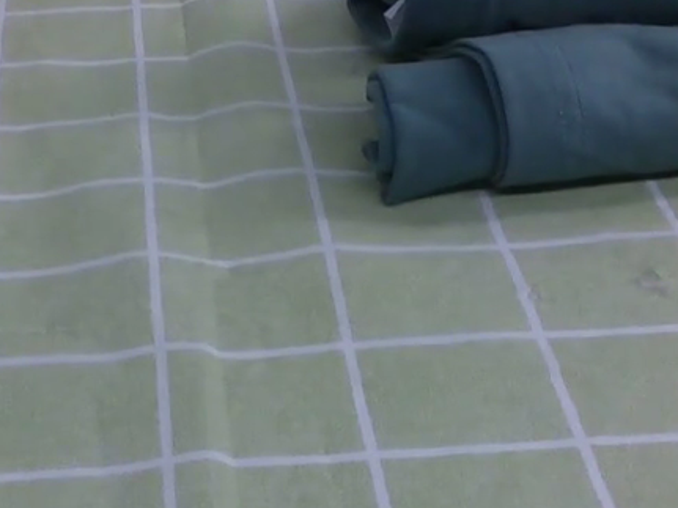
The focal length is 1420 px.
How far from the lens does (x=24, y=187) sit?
15.86 inches

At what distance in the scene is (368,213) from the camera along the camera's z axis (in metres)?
0.396

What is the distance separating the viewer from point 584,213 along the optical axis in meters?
0.398

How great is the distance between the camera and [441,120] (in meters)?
0.393

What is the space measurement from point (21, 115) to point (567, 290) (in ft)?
0.581

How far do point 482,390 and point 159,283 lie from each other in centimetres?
8.8

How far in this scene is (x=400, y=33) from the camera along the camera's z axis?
43.9cm

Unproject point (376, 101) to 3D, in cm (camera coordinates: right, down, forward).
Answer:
(1.0, -4.2, 40.3)

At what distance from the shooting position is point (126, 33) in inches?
18.88

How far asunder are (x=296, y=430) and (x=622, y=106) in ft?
0.456

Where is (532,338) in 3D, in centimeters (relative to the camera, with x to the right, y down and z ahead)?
(4.7, 2.1, 35.3)

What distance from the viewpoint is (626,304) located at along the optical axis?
36.5cm

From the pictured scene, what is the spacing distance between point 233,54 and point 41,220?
0.109 m

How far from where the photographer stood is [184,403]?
32.9 cm

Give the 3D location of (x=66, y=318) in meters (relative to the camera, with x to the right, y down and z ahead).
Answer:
(-0.068, 0.016, 0.353)

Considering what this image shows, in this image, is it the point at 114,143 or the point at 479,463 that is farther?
the point at 114,143

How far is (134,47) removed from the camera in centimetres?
47.1

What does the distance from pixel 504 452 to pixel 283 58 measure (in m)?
0.190

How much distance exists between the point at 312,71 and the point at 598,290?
136 millimetres
